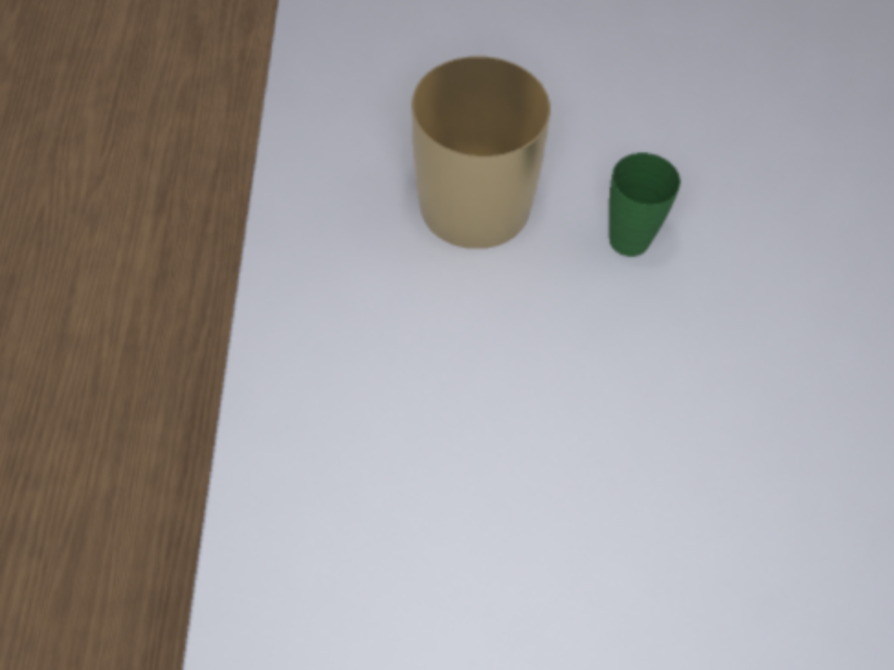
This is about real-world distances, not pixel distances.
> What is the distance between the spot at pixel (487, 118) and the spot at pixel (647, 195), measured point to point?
roughly 16.9 cm
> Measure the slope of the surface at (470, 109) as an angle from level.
roughly 88°
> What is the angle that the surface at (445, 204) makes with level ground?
roughly 87°
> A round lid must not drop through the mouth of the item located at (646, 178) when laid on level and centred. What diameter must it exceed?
roughly 5.9 cm
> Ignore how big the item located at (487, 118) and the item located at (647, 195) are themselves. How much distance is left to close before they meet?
roughly 6.3 cm
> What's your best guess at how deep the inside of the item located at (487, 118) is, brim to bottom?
roughly 12.4 cm
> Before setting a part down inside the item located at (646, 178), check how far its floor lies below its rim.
roughly 8.7 cm
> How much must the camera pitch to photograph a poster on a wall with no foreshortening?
roughly 57°
